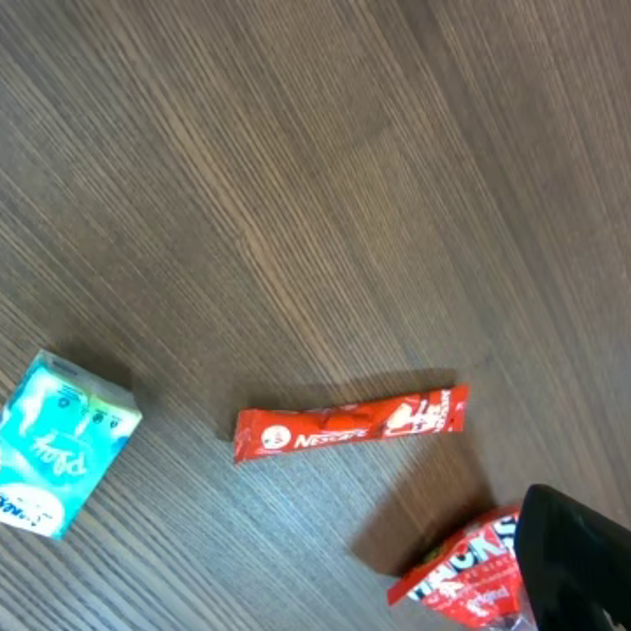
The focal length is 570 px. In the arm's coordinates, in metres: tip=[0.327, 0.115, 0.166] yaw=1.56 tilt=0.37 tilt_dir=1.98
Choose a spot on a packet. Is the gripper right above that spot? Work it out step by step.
Packet: at (274, 432)
Spot straight below the gripper: (98, 277)
Error right in the picture ≈ 0.084 m
Error up in the picture ≈ -0.086 m
Picture right, in the arm's axes = (cos(yaw), sin(yaw)) = (cos(1.56), sin(1.56)) = (0.011, 1.000)
Picture up, in the arm's axes = (-sin(yaw), cos(yaw)) = (-1.000, 0.011)
Move = error right * picture right + error up * picture up = 0.084 * (0.011, 1.000) + (-0.086) * (-1.000, 0.011) = (0.087, 0.083) m
Target = tip + move = (0.327, 0.115) + (0.087, 0.083) = (0.414, 0.198) m
Length of the move = sqrt(0.087^2 + 0.083^2) = 0.120 m
Lined up (within 0.02 m)? 0.120 >= 0.02, so no
